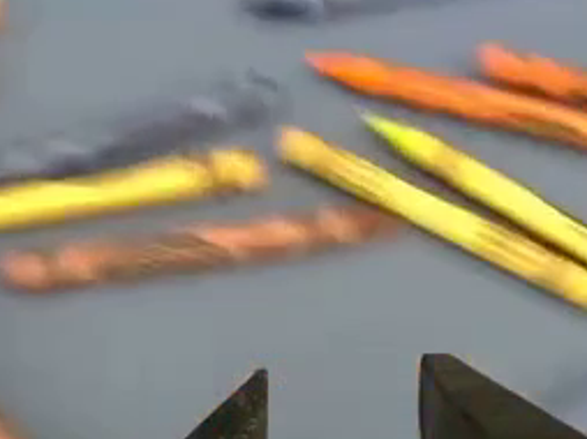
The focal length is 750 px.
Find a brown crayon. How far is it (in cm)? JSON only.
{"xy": [199, 248], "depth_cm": 17.2}
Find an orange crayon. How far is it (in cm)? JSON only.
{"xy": [447, 93], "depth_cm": 19.1}
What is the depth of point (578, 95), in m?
0.197
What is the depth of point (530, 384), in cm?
17.2
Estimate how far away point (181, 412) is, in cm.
16.4
